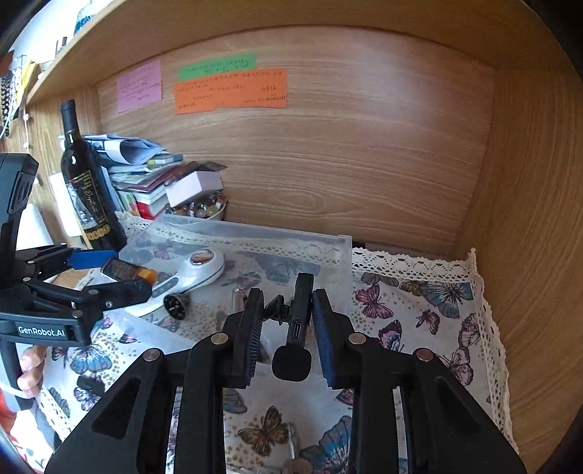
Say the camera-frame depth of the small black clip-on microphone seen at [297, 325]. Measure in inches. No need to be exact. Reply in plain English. Estimated at 4 inches.
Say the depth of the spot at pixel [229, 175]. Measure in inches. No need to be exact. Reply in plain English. Estimated at 15 inches.
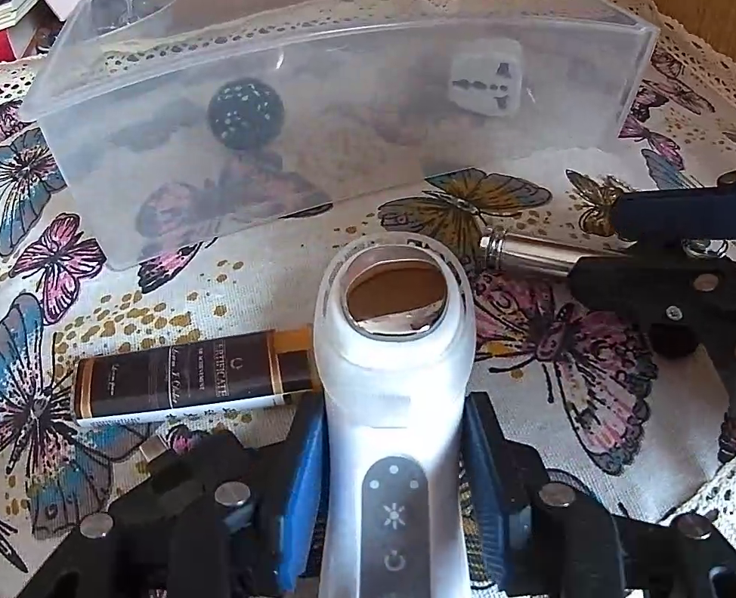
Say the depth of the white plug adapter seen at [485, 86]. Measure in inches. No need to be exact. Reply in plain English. Estimated at 6 inches.
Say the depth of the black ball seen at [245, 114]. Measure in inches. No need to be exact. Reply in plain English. Estimated at 5 inches.
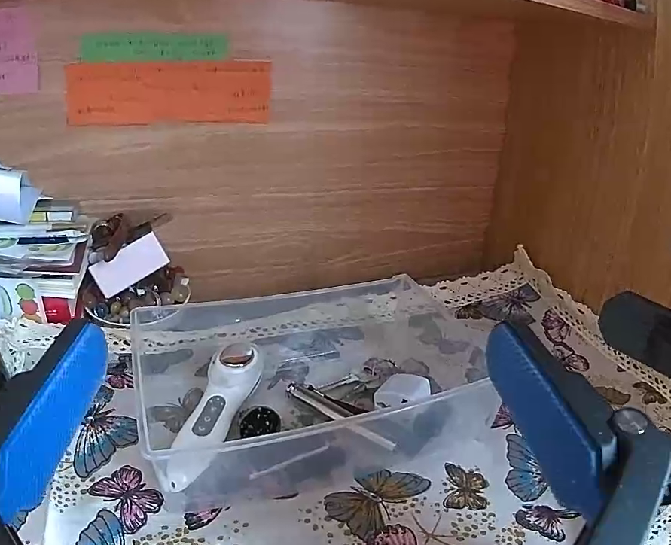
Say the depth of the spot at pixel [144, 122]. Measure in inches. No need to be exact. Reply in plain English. Estimated at 16 inches.
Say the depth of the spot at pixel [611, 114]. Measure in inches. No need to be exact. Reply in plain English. Estimated at 16 inches.
